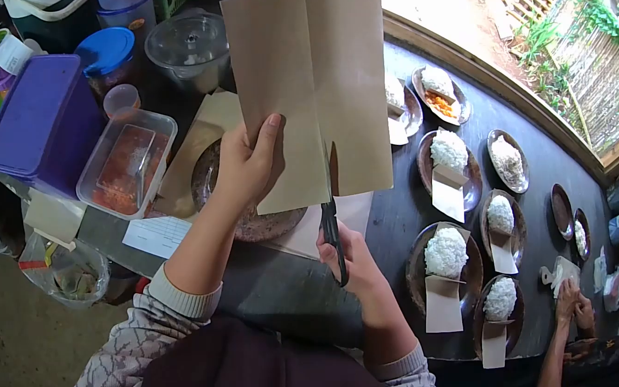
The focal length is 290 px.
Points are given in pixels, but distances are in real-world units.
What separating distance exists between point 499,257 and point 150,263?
2.179ft

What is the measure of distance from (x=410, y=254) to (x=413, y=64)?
52.2 centimetres

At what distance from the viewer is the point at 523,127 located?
735 mm

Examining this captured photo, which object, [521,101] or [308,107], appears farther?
[521,101]

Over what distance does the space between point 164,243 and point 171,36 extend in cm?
37.6

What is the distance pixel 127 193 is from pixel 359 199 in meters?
0.38

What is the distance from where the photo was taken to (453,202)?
518 mm

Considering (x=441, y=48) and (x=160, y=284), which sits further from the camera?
(x=441, y=48)

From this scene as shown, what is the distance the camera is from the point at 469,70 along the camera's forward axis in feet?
2.38

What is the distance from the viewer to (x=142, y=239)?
38.4 centimetres

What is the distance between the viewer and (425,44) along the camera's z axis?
700 mm

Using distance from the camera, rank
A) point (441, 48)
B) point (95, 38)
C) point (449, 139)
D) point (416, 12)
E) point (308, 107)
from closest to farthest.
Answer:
point (308, 107) → point (95, 38) → point (449, 139) → point (441, 48) → point (416, 12)

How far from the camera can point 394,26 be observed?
692 millimetres

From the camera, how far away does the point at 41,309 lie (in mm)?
787

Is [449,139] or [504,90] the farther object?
[504,90]

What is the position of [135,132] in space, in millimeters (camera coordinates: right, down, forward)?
(-272, -93, 381)

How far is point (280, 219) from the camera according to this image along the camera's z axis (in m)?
0.44

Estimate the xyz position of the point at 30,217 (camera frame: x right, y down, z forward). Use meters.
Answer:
(-0.483, 0.065, 0.321)

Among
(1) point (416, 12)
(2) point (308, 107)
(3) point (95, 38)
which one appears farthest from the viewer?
(1) point (416, 12)

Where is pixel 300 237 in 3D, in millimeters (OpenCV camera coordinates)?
(-13, 70, 453)

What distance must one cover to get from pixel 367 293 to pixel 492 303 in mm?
326

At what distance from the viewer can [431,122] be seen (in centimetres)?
59.0

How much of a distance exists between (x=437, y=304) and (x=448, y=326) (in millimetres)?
49
